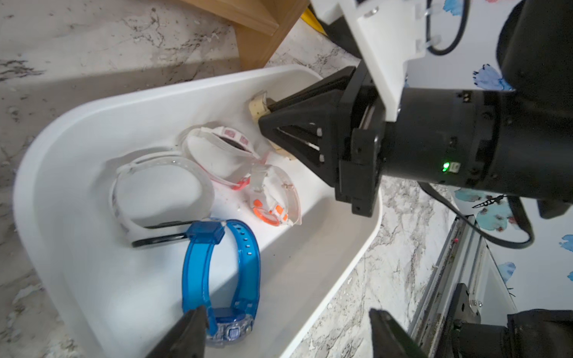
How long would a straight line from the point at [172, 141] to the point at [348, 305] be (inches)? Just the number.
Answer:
9.3
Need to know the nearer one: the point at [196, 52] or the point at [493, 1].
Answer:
point at [196, 52]
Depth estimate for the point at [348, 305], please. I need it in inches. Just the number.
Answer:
11.1
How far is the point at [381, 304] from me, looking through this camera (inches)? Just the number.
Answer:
12.5
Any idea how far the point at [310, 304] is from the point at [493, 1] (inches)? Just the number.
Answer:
23.8
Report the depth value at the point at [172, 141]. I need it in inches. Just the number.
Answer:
7.7
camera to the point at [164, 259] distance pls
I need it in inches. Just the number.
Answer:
7.0
